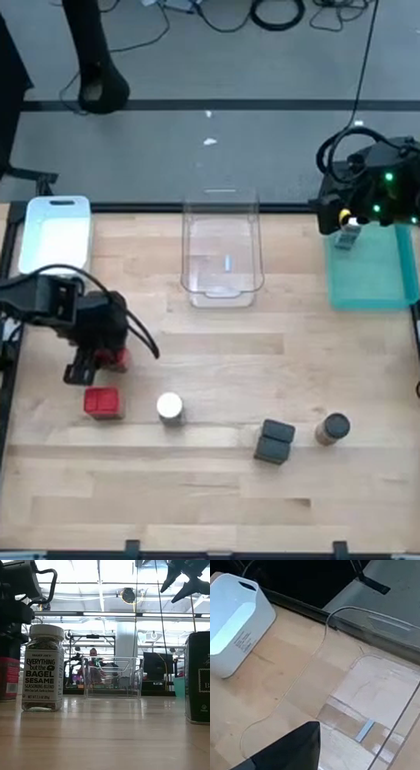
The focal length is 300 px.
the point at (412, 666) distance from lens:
45.5cm
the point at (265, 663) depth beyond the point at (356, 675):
11.0cm
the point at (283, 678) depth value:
56.7cm
